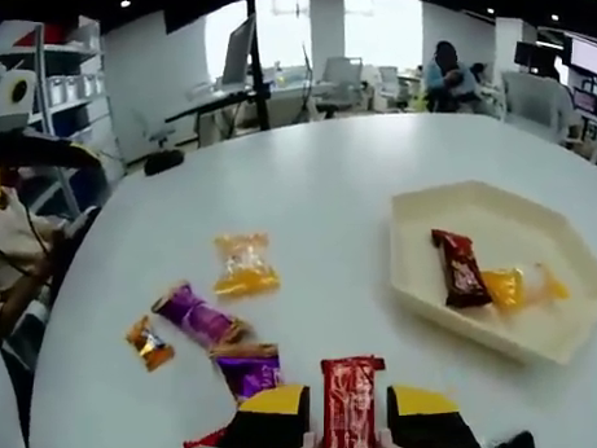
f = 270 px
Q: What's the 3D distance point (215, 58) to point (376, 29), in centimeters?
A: 286.3cm
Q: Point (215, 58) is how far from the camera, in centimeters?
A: 362.7cm
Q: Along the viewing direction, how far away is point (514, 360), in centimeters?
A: 11.5cm
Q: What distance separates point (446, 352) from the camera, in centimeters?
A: 13.6cm
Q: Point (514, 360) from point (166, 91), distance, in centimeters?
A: 476.5cm
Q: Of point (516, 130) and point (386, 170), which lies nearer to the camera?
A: Point (386, 170)
